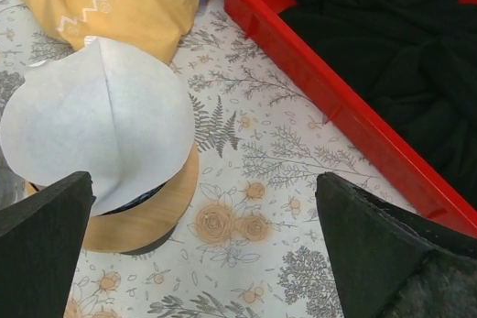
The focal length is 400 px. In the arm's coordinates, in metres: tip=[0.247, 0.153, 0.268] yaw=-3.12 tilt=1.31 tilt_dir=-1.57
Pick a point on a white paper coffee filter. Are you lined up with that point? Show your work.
White paper coffee filter: at (97, 117)
Going straight down, the gripper lands at: (189, 265)
Gap right in the image ≈ -0.055 m
Gap up in the image ≈ 0.051 m
Image right, in the arm's axes = (cos(yaw), sin(yaw)) = (cos(-3.12), sin(-3.12)) = (-1.000, -0.022)
Image up, in the arm's axes = (-sin(yaw), cos(yaw)) = (0.022, -1.000)
Move = gap right · image right + gap up · image up = -0.055 · (-1.000, -0.022) + 0.051 · (0.022, -1.000) = (0.056, -0.050) m
Target = tip + move = (0.247, 0.153) + (0.056, -0.050) = (0.303, 0.103) m
Length of the move = √(0.056² + (-0.050)²) = 0.075 m
Lined up (within 0.02 m)? 0.075 ≥ 0.02, so no
